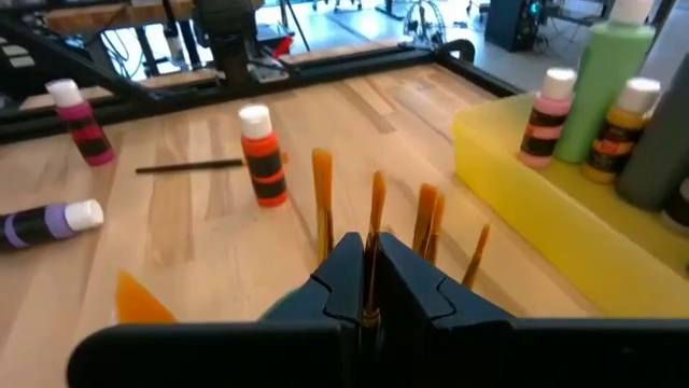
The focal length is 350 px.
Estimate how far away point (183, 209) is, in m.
0.36
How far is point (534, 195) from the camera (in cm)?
27.3
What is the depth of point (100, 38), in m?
1.30
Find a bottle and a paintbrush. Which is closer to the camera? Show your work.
Bottle: at (549, 112), depth ~ 34.6 cm
Paintbrush: at (472, 269), depth ~ 28.3 cm
Compare the depths: 28.3 < 34.6
Closer: paintbrush
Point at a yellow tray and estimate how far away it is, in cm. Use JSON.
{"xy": [604, 240], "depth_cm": 22.5}
